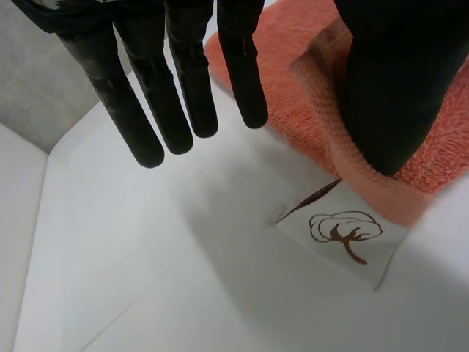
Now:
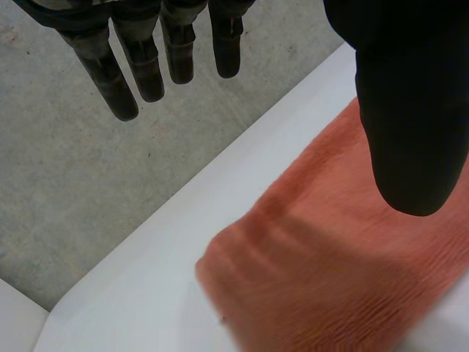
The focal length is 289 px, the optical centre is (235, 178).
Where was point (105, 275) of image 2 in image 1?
[99, 117]
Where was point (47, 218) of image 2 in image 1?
[28, 60]
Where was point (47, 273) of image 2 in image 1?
[39, 118]
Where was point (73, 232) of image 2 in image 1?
[58, 78]
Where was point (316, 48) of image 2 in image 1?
out of view
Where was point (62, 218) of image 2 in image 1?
[44, 62]
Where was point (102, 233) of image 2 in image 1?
[88, 82]
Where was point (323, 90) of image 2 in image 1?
out of view
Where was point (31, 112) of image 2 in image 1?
out of view
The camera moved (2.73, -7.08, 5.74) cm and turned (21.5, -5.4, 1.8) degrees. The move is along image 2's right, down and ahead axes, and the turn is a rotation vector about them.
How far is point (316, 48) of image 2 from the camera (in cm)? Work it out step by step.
In image 1: out of view, so can't triangulate
Depth by eye ≈ 72.2 cm
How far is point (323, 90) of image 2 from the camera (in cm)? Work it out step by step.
In image 1: out of view, so can't triangulate
Depth by eye ≈ 57.4 cm
